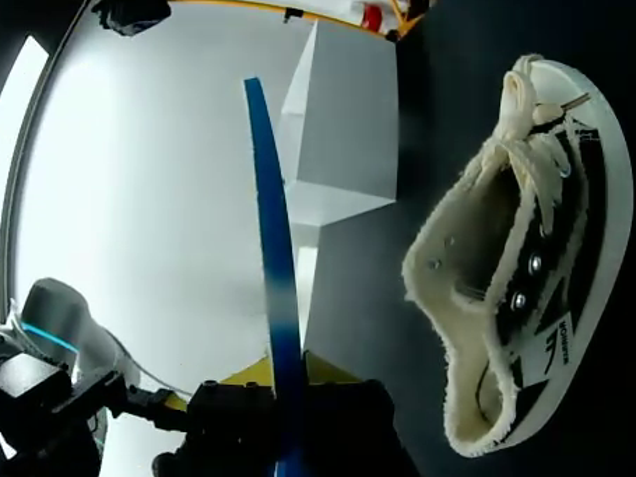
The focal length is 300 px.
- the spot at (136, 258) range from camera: 1409mm.
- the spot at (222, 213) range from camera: 1542mm.
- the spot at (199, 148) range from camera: 1500mm.
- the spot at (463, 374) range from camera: 168mm.
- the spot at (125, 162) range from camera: 1382mm.
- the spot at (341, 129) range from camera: 380mm.
